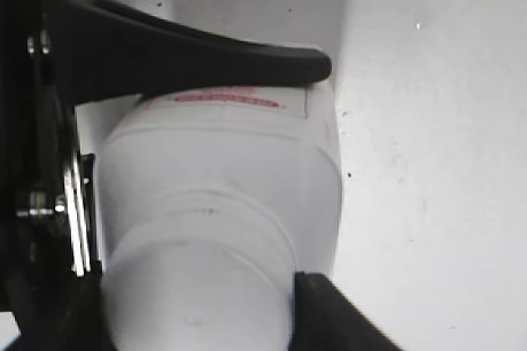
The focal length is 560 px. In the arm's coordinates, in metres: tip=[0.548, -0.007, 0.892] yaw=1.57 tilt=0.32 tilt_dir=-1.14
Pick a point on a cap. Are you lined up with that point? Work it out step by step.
Cap: pixel (195, 312)
Where the gripper would land: (199, 317)
Gap right in the image ~ 0.002 m
Gap up in the image ~ 0.013 m
Image right, in the arm's axes = (cos(yaw), sin(yaw)) = (cos(1.57), sin(1.57)) = (0.001, 1.000)
Image up, in the arm's axes = (-sin(yaw), cos(yaw)) = (-1.000, 0.001)
Move = gap right * image right + gap up * image up = 0.002 * (0.001, 1.000) + 0.013 * (-1.000, 0.001) = (-0.013, 0.002) m
Goal = tip + move = (0.548, -0.007) + (-0.013, 0.002) = (0.535, -0.005) m
Distance to move = sqrt((-0.013)**2 + 0.002**2) = 0.013 m
Lined up (within 0.02 m)? 0.013 < 0.02, so yes
